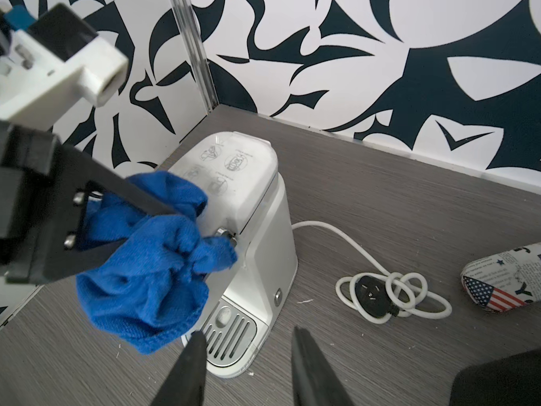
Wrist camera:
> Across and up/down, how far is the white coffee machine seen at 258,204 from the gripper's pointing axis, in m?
0.001 metres right; 0.033 metres down
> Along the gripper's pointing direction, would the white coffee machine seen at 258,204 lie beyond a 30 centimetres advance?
No
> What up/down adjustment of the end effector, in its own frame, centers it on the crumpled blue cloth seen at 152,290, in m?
0.031 metres down
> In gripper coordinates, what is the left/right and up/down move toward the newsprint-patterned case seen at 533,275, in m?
0.344 metres right; 0.148 metres down
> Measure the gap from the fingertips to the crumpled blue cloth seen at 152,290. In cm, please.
8.5 centimetres
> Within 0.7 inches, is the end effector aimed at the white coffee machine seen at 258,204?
No
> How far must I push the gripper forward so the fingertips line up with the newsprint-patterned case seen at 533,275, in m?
0.190 metres
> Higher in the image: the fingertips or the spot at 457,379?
The fingertips
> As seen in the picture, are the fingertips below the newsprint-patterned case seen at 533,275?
Yes
